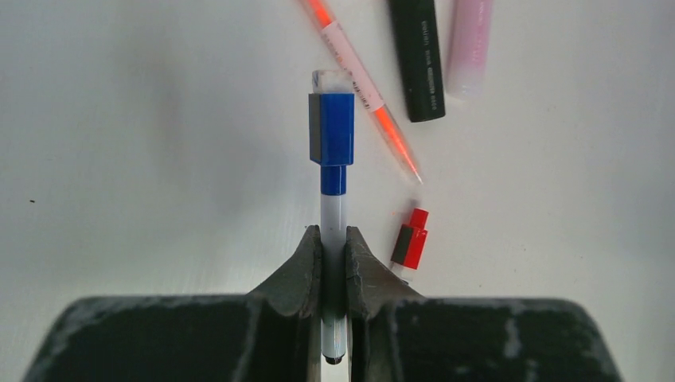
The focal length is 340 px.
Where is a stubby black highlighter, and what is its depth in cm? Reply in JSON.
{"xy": [413, 45], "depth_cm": 18.7}
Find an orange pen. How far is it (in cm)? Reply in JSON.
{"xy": [333, 36], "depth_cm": 17.6}
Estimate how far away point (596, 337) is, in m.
0.03
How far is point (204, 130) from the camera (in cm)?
15.4
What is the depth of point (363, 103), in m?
0.19
